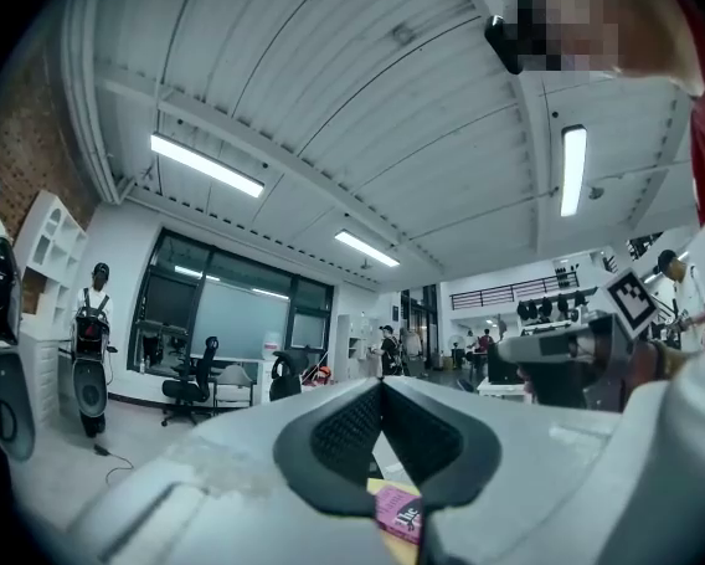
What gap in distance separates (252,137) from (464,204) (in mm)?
2332

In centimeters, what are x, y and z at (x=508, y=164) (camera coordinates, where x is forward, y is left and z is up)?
(126.2, -148.0, 117.0)

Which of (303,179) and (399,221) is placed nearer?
(303,179)

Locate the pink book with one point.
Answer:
(397,513)

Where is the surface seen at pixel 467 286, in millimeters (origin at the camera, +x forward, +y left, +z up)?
(5636, -3895, -130)

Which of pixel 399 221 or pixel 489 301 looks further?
pixel 489 301

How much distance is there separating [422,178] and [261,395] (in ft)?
11.474

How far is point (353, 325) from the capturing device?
3.630 meters

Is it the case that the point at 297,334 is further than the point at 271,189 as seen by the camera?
Yes

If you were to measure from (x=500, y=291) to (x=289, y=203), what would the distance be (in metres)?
6.268

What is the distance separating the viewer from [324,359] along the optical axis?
3.846m

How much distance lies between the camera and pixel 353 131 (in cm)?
132.7

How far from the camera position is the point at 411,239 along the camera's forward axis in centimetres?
276.2

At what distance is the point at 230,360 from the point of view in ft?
9.001

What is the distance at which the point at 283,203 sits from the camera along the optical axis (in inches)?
89.71

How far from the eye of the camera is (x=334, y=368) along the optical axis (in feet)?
11.720

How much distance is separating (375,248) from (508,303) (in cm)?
509.6

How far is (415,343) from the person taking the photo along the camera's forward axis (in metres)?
5.114
